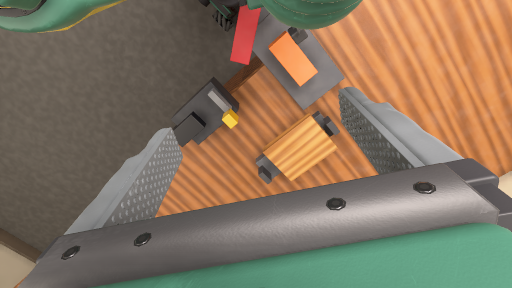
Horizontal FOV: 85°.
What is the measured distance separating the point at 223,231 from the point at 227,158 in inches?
37.27

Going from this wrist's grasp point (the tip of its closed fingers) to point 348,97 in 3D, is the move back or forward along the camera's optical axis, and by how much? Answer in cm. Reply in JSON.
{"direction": "back", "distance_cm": 2.8}

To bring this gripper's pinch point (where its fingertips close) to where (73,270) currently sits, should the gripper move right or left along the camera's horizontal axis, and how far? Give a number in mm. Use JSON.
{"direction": "left", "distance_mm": 45}

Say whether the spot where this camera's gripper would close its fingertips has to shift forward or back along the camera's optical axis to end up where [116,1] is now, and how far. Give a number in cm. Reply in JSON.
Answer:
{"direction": "forward", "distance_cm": 17.4}

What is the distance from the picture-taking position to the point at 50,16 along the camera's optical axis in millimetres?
339

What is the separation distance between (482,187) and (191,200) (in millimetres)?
1087

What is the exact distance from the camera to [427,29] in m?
0.816

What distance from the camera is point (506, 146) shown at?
0.987m

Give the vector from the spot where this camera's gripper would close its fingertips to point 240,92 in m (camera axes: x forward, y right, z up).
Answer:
(0.715, -0.050, 0.154)

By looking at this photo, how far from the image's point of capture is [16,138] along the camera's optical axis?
1948mm

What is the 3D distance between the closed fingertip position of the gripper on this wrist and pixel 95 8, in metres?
0.324

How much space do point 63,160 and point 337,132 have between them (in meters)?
2.029

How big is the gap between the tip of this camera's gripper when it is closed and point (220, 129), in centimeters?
78.4

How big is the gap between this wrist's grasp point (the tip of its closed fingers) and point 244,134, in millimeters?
783

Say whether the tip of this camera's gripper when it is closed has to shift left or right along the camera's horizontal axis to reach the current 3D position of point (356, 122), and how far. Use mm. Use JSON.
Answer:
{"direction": "right", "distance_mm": 52}

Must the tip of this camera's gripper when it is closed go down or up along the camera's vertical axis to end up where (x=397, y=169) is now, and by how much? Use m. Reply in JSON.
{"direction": "down", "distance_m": 0.022}

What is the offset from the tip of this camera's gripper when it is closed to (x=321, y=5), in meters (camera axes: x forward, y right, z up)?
(-0.038, 0.034, 0.061)

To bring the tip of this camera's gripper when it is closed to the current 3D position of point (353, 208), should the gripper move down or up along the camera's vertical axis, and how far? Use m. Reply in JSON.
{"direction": "down", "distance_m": 0.028}

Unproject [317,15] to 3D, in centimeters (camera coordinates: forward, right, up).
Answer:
(16.3, 3.6, 7.5)

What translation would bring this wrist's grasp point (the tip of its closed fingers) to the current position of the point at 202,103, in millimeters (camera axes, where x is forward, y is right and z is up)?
(659, -163, 110)
